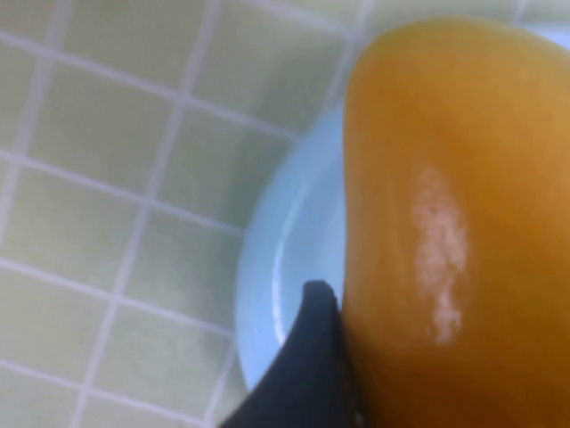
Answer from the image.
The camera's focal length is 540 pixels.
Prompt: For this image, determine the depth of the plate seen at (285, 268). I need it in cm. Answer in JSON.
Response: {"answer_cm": 20}

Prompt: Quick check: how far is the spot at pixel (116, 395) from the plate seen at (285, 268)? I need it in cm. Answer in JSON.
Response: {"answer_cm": 9}

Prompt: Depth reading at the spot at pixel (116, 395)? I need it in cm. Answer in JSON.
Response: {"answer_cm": 22}

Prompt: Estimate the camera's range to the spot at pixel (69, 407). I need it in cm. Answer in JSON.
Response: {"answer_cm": 22}

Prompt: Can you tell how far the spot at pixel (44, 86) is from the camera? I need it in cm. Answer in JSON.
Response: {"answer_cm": 20}

